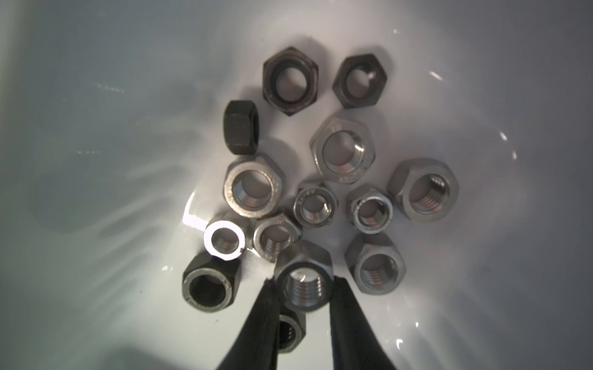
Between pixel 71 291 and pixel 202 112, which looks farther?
pixel 71 291

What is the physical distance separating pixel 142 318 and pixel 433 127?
17.2 centimetres

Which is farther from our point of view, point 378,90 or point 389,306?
point 389,306

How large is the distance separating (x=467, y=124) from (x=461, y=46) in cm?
3.0

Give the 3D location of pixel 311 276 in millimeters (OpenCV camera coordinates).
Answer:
(6, 36, 90)

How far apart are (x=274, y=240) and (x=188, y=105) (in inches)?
2.70

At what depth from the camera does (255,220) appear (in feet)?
0.33

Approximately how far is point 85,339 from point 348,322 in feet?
0.48

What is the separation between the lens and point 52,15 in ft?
0.26

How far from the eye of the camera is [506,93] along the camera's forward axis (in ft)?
0.29

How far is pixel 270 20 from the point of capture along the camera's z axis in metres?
0.08

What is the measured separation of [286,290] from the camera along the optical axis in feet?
0.28

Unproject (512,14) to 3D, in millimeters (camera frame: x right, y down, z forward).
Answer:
(88, -65, 84)

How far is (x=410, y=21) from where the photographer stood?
3.25 inches

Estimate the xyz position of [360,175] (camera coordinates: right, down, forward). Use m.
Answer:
(0.027, -0.004, 0.089)

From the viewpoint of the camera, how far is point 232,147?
83 millimetres

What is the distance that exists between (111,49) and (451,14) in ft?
0.45

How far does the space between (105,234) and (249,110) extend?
0.09 metres

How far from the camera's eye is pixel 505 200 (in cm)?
10.1

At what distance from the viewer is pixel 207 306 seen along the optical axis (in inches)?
3.91

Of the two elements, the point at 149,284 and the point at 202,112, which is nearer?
the point at 202,112
